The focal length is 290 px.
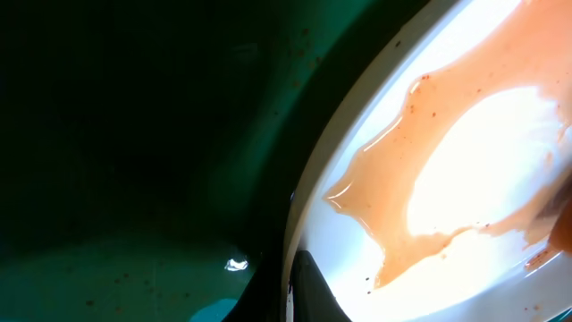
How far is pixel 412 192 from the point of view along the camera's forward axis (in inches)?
3.76

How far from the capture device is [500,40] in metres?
0.076

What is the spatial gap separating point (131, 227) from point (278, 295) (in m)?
0.042

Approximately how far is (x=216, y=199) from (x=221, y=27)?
0.140 feet

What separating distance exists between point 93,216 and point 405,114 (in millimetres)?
84

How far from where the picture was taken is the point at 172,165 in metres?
0.071

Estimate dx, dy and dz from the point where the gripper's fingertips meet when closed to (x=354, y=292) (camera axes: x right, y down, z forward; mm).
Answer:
(27, 17, 16)

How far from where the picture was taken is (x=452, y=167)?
0.313ft

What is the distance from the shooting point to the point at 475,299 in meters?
0.143

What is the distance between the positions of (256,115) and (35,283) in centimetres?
7.3

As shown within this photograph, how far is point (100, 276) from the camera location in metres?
0.081

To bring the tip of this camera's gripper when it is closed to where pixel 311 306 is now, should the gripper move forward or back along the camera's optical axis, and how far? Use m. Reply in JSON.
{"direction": "back", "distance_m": 0.035}

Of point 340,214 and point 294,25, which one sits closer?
point 294,25

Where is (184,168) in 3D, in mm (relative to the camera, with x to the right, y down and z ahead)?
(-25, 2, 72)

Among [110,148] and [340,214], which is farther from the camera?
[340,214]

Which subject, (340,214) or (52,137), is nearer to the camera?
(52,137)

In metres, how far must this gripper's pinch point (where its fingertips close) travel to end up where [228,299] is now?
0.023

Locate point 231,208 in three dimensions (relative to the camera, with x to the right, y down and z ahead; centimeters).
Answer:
(-1.5, 1.3, 8.0)

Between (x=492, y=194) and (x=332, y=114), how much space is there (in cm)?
7.8

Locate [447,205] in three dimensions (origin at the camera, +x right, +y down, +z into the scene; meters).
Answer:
(0.058, 0.016, 0.104)

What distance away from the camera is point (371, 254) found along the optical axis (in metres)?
0.103

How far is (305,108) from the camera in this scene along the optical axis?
0.071 m

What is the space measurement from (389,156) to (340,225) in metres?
0.026

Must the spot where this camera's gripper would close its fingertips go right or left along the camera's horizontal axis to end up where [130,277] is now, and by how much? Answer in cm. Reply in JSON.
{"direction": "left", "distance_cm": 4.4}

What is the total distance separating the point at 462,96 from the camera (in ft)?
0.268
